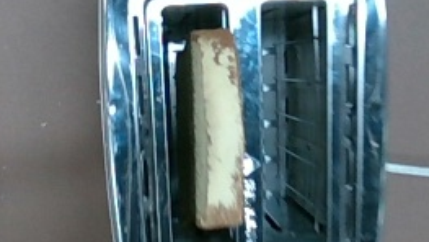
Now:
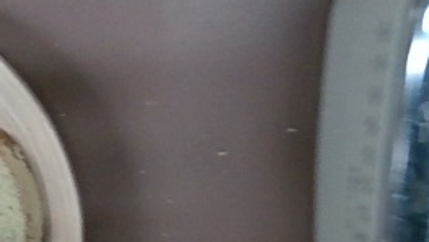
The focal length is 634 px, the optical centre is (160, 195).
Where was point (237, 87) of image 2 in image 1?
[50, 68]
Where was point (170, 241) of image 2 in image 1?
[6, 201]
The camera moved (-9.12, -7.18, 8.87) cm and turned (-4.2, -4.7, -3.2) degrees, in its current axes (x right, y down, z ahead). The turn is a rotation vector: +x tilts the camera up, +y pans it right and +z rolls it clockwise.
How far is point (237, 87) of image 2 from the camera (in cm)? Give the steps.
Same point in image 1: (50, 68)
Lens distortion: small
Without the rotation = (50, 68) rotated by (4.2, 4.7, 3.2) degrees = (110, 16)
Shift in x = 110 − 237 = -127 px
Pixels from centre = 110 − 160 = -50 px
Depth = (focal length × move right − pixels from centre × move ahead) ÷ shift = (634 × (-9.12) − (-50) × 8.87) ÷ (-127) = (-5782.08 − (-443.5)) ÷ (-127) = -5338.58 ÷ (-127) = 42.0 cm
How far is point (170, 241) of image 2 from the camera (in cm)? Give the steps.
Same point in image 1: (6, 201)
Lens distortion: small
Without the rotation = (6, 201) rotated by (4.2, 4.7, 3.2) degrees = (61, 148)
Shift in x = 61 − 170 = -109 px
Pixels from centre = 61 − 160 = -99 px
Depth = (focal length × move right − pixels from centre × move ahead) ÷ shift = (634 × (-9.12) − (-99) × 8.87) ÷ (-109) = (-5782.08 − (-878.13)) ÷ (-109) = -4903.95 ÷ (-109) = 45.0 cm
